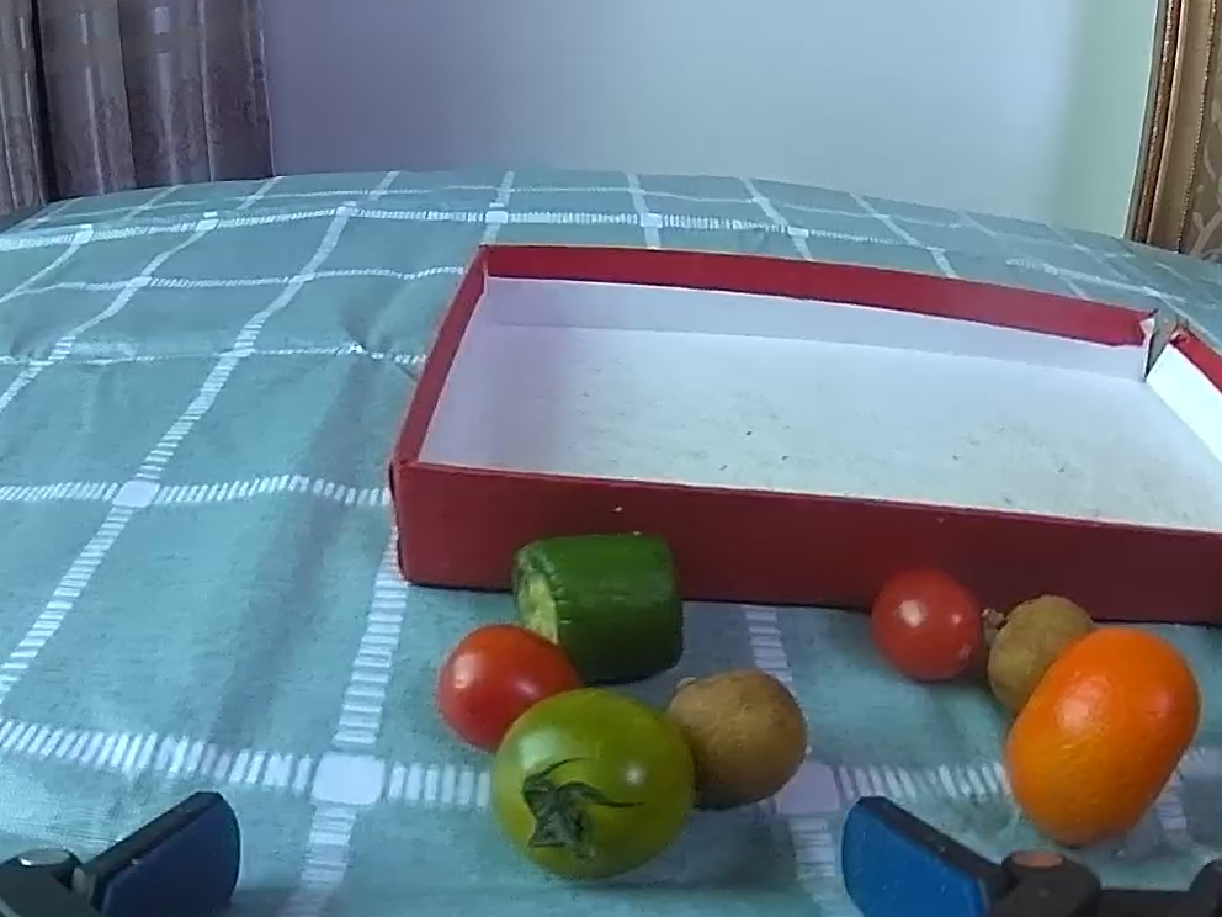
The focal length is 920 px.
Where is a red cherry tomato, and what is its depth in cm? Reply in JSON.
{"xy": [508, 683], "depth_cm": 17.4}
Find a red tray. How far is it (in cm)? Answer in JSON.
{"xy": [814, 546], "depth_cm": 20.6}
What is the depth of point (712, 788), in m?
0.16
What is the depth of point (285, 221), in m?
0.51
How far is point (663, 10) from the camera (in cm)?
100.1
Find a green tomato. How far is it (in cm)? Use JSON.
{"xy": [594, 779], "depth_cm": 14.3}
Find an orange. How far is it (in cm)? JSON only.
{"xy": [1104, 730], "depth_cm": 14.2}
